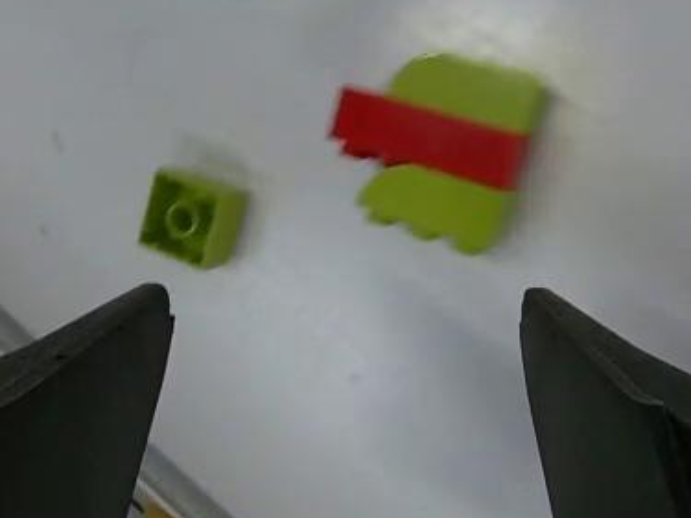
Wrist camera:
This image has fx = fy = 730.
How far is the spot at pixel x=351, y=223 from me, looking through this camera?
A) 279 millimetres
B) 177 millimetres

A

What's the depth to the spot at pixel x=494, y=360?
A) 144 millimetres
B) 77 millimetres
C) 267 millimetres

C

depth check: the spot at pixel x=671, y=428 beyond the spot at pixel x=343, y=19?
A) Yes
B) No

B

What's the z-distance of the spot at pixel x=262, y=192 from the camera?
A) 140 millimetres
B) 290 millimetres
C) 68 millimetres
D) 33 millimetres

B

